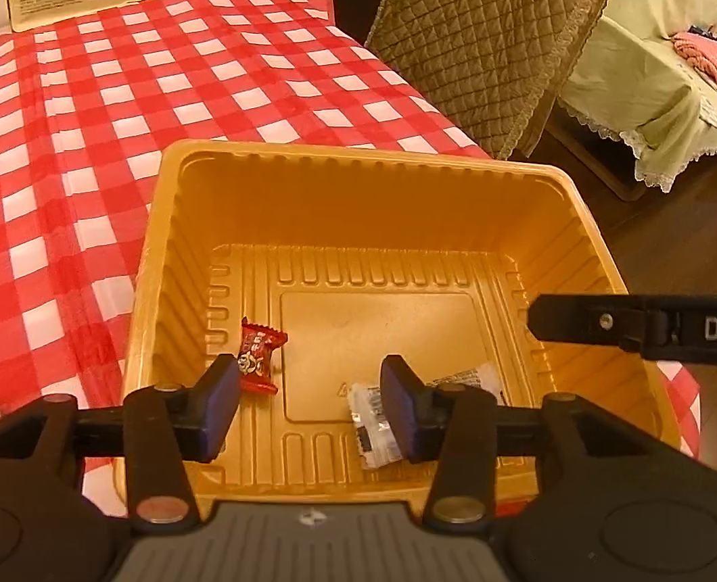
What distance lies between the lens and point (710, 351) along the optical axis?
118 millimetres

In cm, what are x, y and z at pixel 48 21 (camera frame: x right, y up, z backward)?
(-36.8, 31.8, -45.6)

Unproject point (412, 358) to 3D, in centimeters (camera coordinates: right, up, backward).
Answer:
(3.3, -4.1, -30.2)

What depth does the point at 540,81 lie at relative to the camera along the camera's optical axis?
2.471ft

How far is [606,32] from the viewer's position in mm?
1531

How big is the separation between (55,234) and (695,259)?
7.055ft

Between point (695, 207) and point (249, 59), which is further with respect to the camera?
point (695, 207)

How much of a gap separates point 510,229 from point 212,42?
1.200 feet

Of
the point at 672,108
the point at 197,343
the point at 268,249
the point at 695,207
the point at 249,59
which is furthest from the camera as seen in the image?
the point at 695,207

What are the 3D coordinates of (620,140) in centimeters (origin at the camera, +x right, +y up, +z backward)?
(100.3, 53.9, -166.2)

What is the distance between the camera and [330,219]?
12.74 inches

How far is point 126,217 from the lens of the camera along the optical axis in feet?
1.04

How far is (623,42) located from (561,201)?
1.64 meters

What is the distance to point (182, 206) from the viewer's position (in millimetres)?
268

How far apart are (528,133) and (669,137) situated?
40.32 inches

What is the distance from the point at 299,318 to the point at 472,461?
23.1cm

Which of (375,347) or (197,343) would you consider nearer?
(197,343)

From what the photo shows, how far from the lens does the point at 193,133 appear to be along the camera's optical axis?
0.38m

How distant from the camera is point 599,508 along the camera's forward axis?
6.0cm

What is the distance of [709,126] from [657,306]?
2.24 metres

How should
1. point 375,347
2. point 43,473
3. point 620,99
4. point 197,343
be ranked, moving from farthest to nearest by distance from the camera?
point 620,99, point 375,347, point 197,343, point 43,473

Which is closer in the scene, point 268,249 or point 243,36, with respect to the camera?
point 268,249

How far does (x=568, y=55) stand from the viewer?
73.4 centimetres
